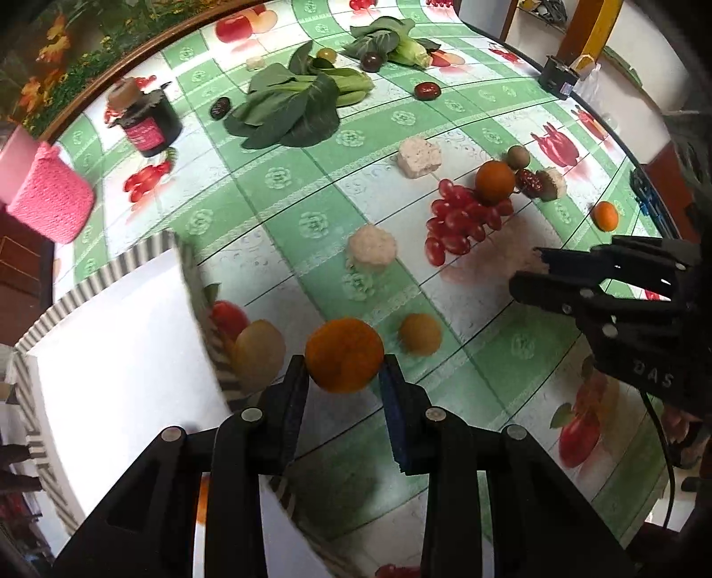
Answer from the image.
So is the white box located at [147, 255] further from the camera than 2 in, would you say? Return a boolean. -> True
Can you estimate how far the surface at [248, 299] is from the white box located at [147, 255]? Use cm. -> They're about 7.5 cm apart.
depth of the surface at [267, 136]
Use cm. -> About 19.3 cm from the camera.
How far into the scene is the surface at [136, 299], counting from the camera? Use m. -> 0.158 m, roughly.
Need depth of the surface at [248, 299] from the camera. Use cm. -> Somewhere near 16.3 cm.
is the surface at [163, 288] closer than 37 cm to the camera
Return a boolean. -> True
